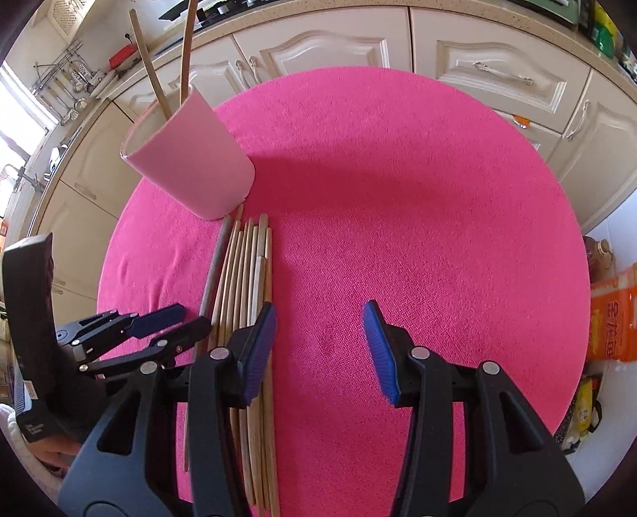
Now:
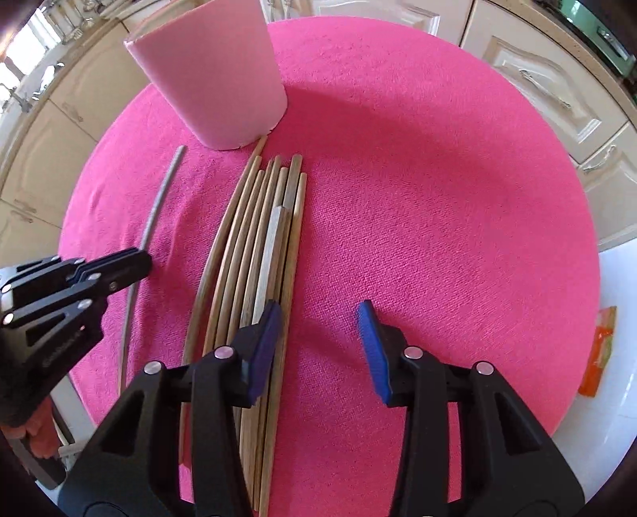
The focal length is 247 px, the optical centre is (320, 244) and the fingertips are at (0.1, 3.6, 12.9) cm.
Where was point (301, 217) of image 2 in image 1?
[271, 262]
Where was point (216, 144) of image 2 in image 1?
[208, 215]
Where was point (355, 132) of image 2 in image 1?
[306, 185]
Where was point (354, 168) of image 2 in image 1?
[307, 215]
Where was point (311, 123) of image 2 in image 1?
[273, 186]
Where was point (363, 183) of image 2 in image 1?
[315, 226]
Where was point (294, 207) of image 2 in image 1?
[264, 256]
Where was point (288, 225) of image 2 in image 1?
[265, 269]
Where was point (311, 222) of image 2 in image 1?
[279, 265]
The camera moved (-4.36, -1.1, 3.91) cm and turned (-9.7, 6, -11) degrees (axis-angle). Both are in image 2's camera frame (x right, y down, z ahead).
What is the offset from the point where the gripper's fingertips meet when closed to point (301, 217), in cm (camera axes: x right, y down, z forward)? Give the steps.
Same point in image 1: (271, 262)
Lens distortion: small
With the camera's turn undone = (271, 262) rotated by (9.7, -6, 11) degrees = (245, 208)
Shift in x = 245 - 301 = -56 px
Pixels from centre = 245 - 320 = -75 px
Depth = (focal length × move right - pixels from centre × move ahead) / shift = (247 × (-4.36) - (-75) × 3.91) / (-56) = (-1076.92 - (-293.25)) / (-56) = -783.67 / (-56) = 14.0 cm
Right of the camera = (x - centre x) × depth / focal length = (301 - 320) × 14.0 / 247 = -1.1 cm
Down from the camera = (y - centre y) × depth / focal length = (217 - 244) × 14.0 / 247 = -1.5 cm
From the fingertips = (right, down, depth) - fingertips = (-1.1, -1.5, 14.0) - (0.1, 3.6, 12.9) = (-1.2, -5.1, 1.1) cm
Is that point where the fingertips would close? no
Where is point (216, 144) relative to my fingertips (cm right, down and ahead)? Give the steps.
Same point in image 1: (208, 215)
Lens distortion: large, but it has little effect on this depth
With the camera's turn undone = (208, 215) rotated by (9.7, -6, 11) degrees = (182, 143)
Shift in x = 182 - 216 = -34 px
Pixels from centre = 182 - 320 = -138 px
Depth = (focal length × move right - pixels from centre × move ahead) / shift = (247 × (-4.36) - (-138) × 3.91) / (-34) = (-1076.92 - (-539.58)) / (-34) = -537.34 / (-34) = 15.8 cm
Right of the camera ≈ -7.6 cm
Down from the camera ≈ -7.4 cm
From the fingertips = (right, down, depth) - fingertips = (-7.6, -7.4, 15.8) - (0.1, 3.6, 12.9) = (-7.7, -11.0, 2.9) cm
Is that point where the fingertips would close? no
